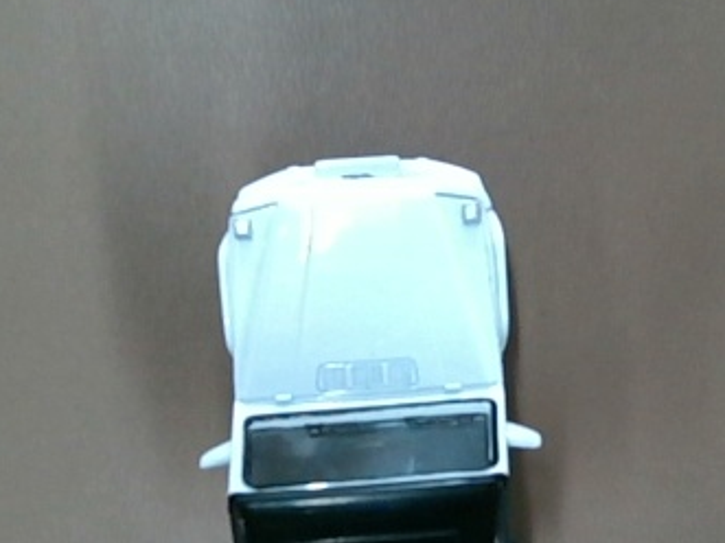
Calculate the distance from the jeep at <366, 351> to the spot at <489, 493>.
0.030 m

Camera-to-spot at <338, 55> range?
0.168 m

What distance separates the spot at <244, 97> from the camera?
0.170 m

Given 0.3 m, is the jeep at <366, 351> nearer the camera than that?
yes

